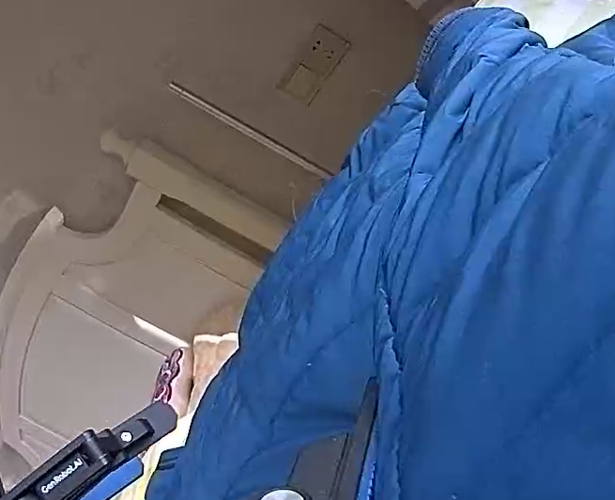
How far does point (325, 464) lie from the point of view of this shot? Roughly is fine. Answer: 0.09 m
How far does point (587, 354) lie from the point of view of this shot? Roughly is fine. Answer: 0.07 m
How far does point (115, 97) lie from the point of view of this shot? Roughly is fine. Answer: 1.28 m
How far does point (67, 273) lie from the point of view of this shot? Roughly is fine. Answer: 1.46 m
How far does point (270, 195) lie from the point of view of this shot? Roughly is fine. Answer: 1.37 m
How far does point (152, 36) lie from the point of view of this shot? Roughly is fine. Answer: 1.21 m
